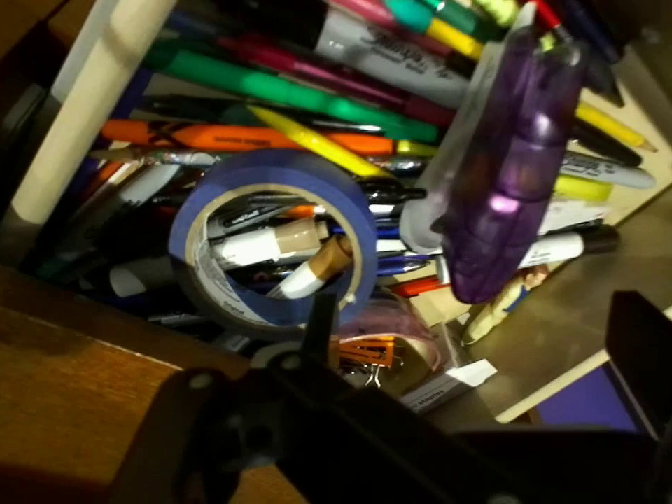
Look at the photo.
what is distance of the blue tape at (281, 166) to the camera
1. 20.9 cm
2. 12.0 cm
1. 20.9 cm
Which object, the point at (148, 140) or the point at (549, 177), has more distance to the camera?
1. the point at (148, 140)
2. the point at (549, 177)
1. the point at (148, 140)
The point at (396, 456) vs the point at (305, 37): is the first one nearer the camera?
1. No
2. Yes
2. Yes
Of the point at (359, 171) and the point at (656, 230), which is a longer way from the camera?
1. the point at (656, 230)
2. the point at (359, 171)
1. the point at (656, 230)
